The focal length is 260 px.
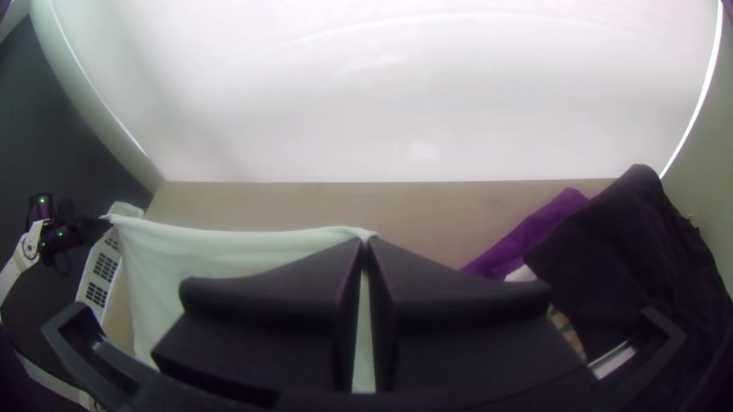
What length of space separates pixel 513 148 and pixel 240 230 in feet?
1.818

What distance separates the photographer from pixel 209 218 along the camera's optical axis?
492mm

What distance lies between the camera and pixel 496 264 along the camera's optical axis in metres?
0.266

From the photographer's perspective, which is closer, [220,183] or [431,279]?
[431,279]

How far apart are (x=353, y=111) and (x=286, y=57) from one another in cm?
16.1

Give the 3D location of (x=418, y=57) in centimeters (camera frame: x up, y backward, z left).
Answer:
(18.3, -37.5, -7.9)

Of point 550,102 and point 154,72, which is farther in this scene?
point 154,72

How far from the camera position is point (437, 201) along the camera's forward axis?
38.8cm

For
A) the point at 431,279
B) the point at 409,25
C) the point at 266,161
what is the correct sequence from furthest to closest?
1. the point at 266,161
2. the point at 409,25
3. the point at 431,279

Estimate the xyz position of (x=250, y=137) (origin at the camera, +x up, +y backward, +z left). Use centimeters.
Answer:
(9.2, -59.8, 28.9)

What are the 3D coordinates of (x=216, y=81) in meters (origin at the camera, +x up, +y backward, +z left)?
(0.205, -0.480, 0.330)

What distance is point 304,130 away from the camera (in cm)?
54.1

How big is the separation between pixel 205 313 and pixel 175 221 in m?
0.667

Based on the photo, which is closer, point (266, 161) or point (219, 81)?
point (219, 81)

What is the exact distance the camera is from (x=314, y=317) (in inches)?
1.46

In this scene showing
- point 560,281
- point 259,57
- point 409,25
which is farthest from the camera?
point 259,57

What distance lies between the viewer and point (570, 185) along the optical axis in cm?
33.0

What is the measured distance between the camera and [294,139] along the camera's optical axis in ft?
1.865

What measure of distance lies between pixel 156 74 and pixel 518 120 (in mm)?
848

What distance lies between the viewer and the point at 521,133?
43.2cm

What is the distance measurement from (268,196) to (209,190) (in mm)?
201

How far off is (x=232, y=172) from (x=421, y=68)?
635mm

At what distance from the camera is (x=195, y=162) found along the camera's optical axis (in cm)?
75.9
